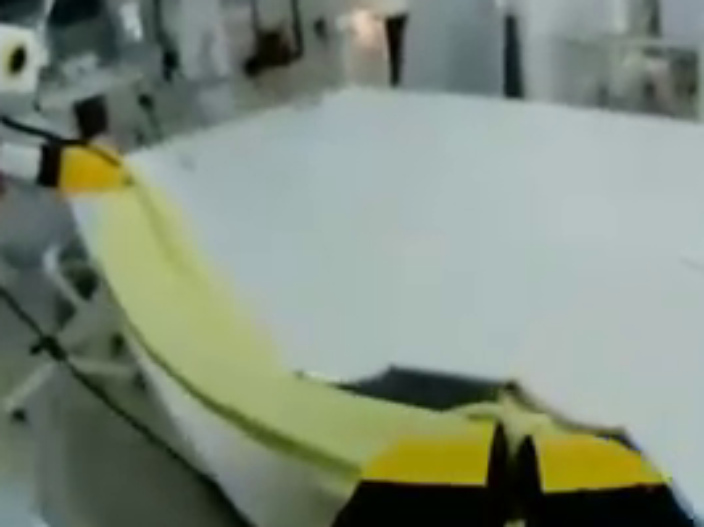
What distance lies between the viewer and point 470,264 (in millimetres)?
738

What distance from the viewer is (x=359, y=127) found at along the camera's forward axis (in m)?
1.517

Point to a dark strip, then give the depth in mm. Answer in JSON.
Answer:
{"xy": [439, 393], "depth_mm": 531}

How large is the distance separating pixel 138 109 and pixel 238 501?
552.4cm

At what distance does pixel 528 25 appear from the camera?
8.946 feet

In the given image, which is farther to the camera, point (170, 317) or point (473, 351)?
point (473, 351)

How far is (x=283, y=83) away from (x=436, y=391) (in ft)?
19.340

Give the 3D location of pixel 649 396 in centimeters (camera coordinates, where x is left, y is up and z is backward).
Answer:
(-26.0, -13.0, -44.8)

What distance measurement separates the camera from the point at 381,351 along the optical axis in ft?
2.010

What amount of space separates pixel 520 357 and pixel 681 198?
452 mm

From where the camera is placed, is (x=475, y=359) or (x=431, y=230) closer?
(x=475, y=359)

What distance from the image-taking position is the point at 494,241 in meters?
0.788

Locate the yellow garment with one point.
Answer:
(196, 314)

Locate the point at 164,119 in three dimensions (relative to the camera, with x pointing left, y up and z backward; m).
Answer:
(1.995, 1.372, -5.449)

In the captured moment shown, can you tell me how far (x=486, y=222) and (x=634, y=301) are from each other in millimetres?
304

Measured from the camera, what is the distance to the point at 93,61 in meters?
5.246

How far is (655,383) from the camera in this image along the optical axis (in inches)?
18.16

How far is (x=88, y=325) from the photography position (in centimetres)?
178.7

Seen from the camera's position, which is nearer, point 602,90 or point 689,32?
point 689,32
